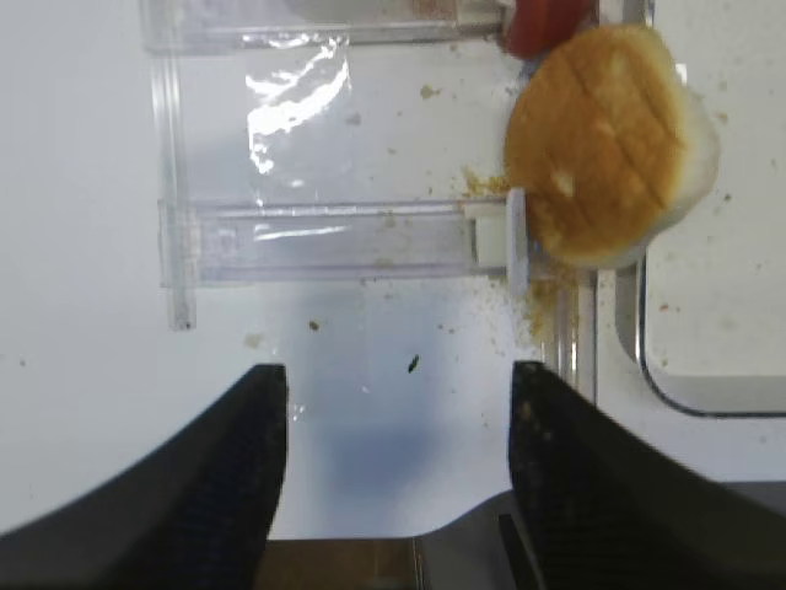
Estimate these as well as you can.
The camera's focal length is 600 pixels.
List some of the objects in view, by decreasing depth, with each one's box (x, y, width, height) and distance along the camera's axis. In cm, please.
- white tray: [639, 0, 147, 415]; 26.2 cm
- red tomato: [506, 0, 91, 59]; 21.0 cm
- bread bun: [505, 25, 215, 243]; 20.3 cm

